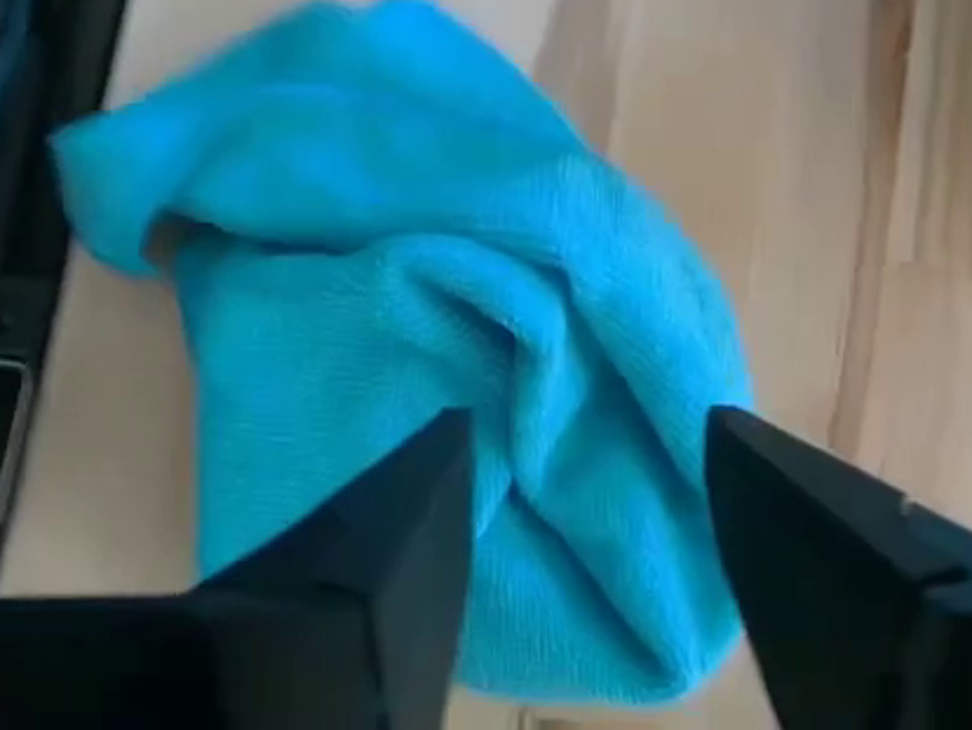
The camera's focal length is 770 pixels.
| fingertip plane to the loose teal-blue towel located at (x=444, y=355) | 2.2 inches |
| the loose teal-blue towel lateral offset from the jaws | left: 1.1 inches |
